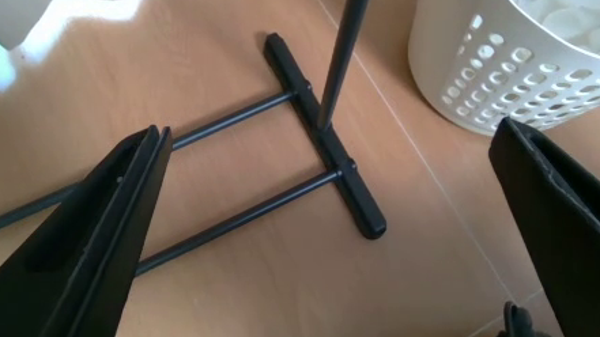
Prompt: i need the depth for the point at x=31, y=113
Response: about 75.5 cm

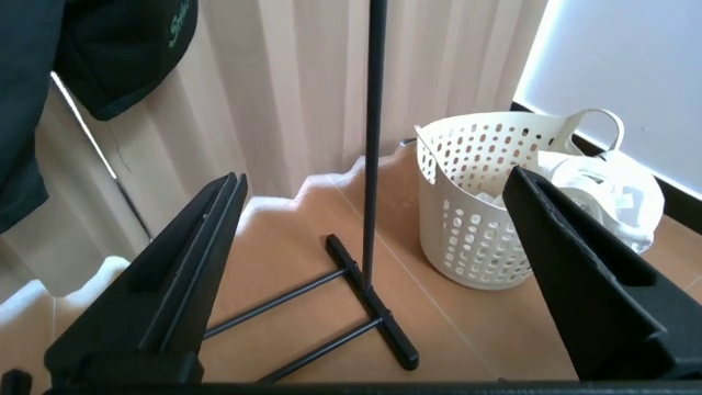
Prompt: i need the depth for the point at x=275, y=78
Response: about 86.5 cm

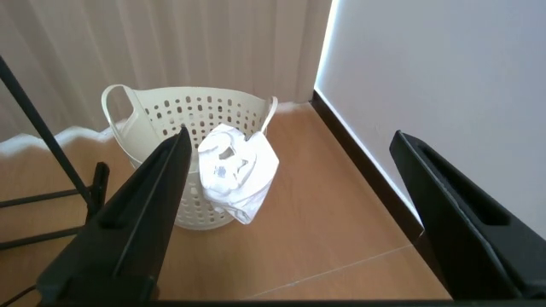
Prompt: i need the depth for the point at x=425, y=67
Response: about 74.2 cm

